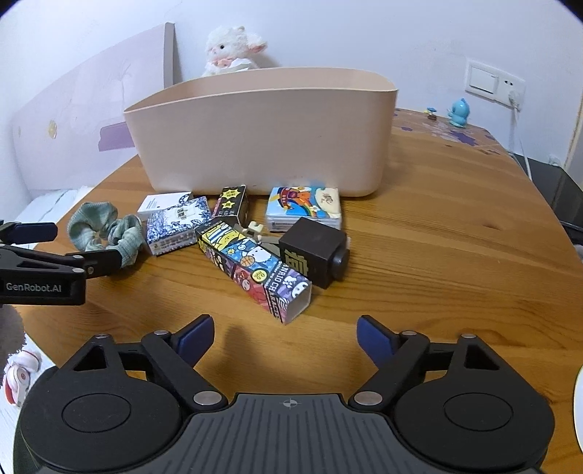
| point <427, 212> distance from lens | 10.4 inches. |
| point <427, 212> to point <86, 306> dist | 13.9 inches. |
| estimated depth of point <348, 41> | 19.5 inches. |
| distance from camera to point <312, 357> | 6.5 inches. |
| est. distance point <214, 164> to point <202, 178> | 1.0 inches. |
| depth of point <86, 306> | 7.7 inches. |
